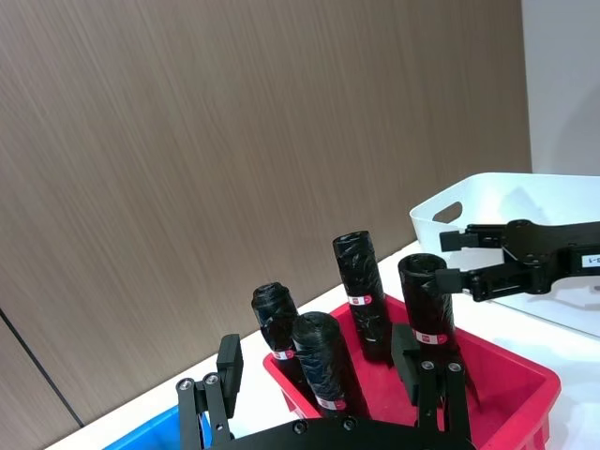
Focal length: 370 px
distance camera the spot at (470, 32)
approx. 69.5 cm

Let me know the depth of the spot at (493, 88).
approx. 75.0 cm

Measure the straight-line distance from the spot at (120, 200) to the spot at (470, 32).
approx. 68.3 cm

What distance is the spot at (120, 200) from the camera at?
approx. 48.9 cm

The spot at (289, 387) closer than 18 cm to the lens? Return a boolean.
false

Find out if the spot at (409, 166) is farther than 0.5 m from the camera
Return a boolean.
true

